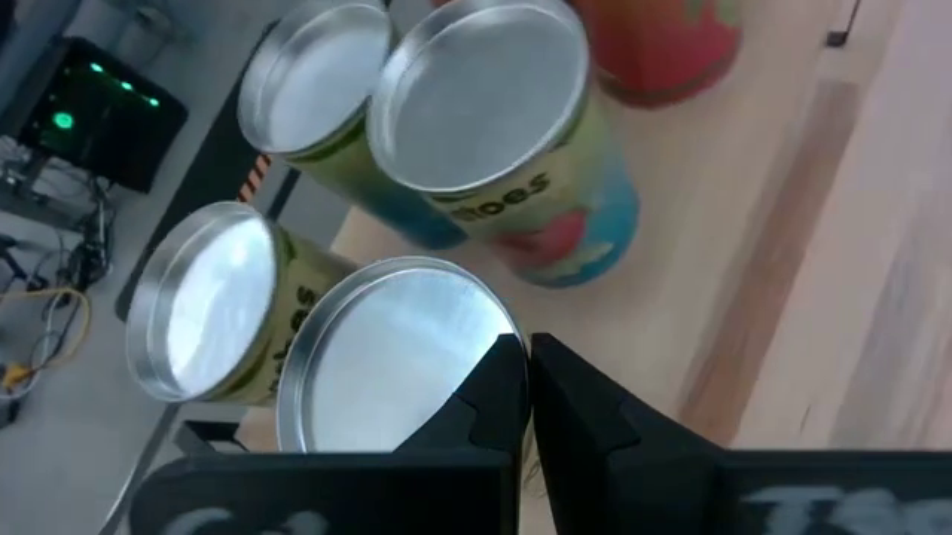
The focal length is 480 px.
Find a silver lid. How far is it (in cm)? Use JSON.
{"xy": [313, 75], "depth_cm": 17.4}
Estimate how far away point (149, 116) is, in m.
2.188
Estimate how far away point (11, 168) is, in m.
2.151
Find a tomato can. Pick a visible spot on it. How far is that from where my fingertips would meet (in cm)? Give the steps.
Where the fingertips would meet: at (525, 357), depth ≈ 11.0 cm
Tomato can: at (491, 134), depth ≈ 12.9 cm
Forward = object depth - fingertip depth = 12.9 - 11.0 = 1.9 cm
Right of the fingertips ≈ -0.7 cm
Down from the fingertips ≈ -5.6 cm
Total distance = √(forward² + right² + down²) = √(1.9² + (-0.7)² + (-5.6)²) = 6.0 cm
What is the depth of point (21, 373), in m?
2.240
